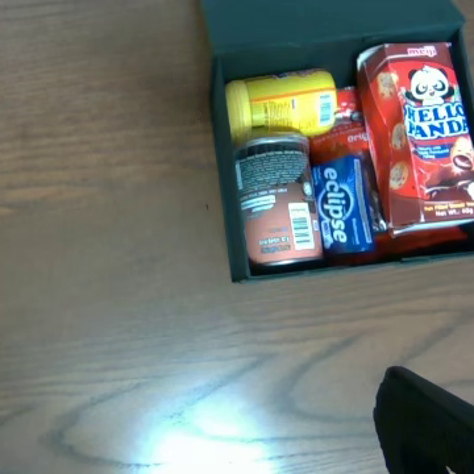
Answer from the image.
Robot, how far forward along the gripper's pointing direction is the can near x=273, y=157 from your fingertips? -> 25.9 centimeters
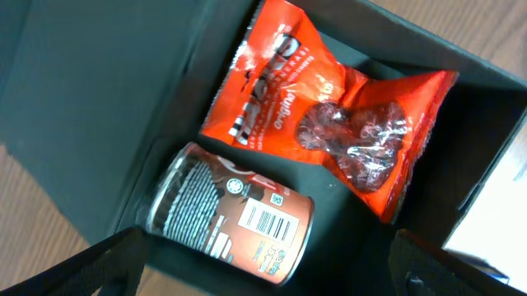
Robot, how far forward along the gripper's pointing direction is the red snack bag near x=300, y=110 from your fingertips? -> 10.8 centimeters
